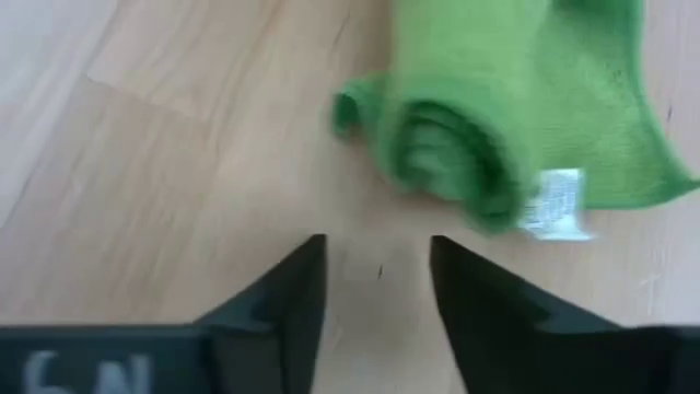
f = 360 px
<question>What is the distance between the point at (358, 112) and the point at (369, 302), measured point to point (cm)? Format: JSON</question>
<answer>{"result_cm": 6.2}</answer>
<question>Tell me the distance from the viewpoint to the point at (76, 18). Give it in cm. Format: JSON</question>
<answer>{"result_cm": 10.7}</answer>
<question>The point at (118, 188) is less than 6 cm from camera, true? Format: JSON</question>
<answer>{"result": false}</answer>
